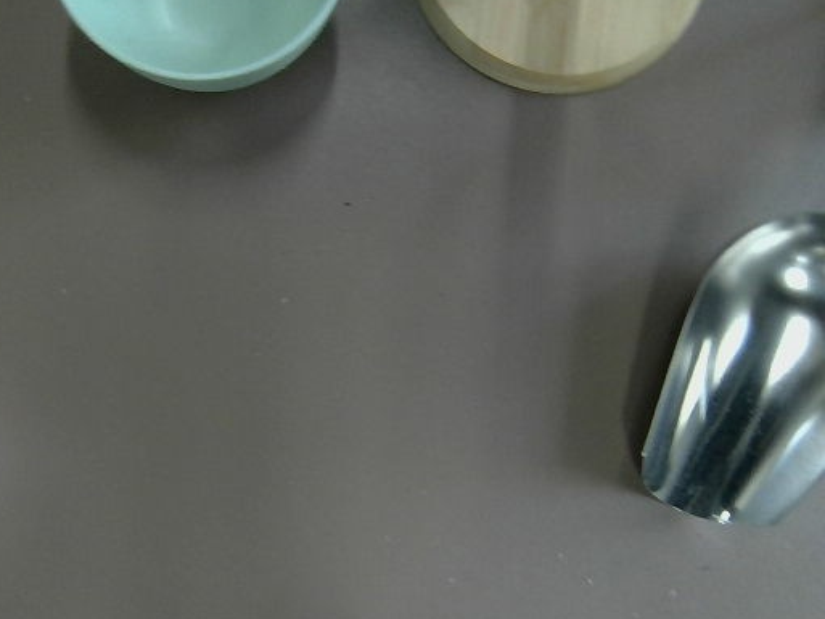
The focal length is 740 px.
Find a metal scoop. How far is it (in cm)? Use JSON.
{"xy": [734, 449], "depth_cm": 34.4}
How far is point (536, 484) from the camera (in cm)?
36.4
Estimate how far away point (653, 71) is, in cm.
37.2
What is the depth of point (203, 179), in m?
0.38
